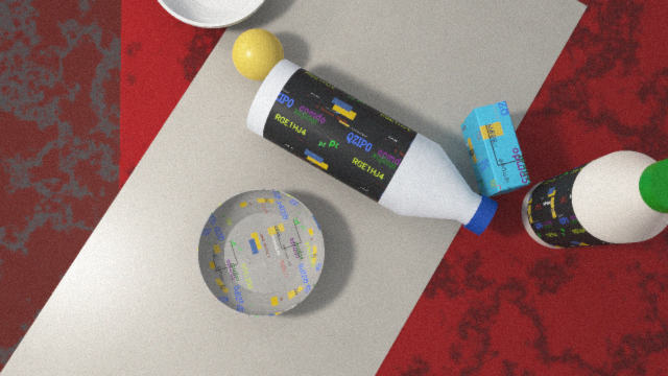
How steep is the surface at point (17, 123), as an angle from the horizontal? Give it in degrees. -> about 0 deg
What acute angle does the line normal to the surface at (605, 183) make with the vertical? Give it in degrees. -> about 65 deg
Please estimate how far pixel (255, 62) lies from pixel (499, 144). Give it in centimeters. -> about 20.4 centimeters
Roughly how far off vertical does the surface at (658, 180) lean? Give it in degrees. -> about 90 deg
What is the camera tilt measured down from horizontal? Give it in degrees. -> about 82 deg
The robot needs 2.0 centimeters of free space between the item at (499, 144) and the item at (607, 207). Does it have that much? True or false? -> false
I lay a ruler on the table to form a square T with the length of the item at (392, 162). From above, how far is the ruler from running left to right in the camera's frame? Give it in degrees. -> about 60 deg
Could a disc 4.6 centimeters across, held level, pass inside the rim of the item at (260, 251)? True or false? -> true
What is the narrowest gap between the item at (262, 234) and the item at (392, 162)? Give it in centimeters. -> about 3.0 centimeters
